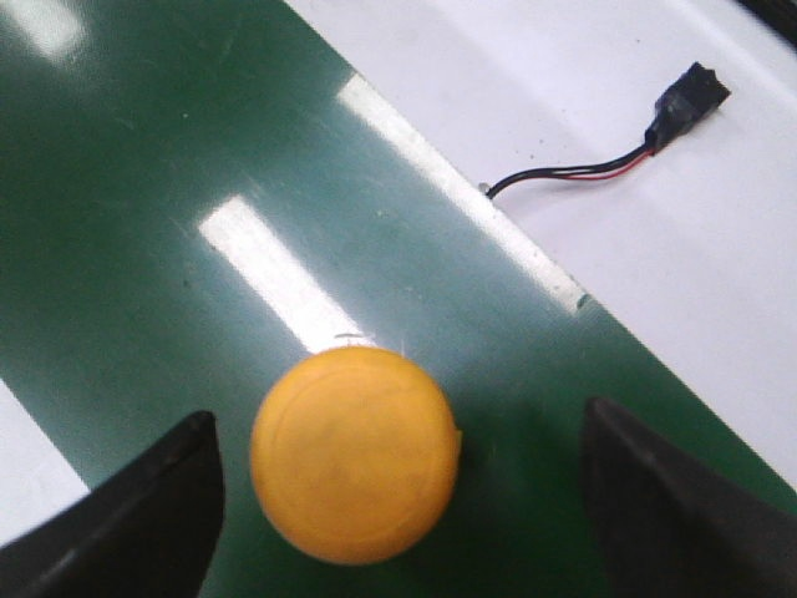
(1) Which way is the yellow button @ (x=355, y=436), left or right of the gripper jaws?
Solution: left
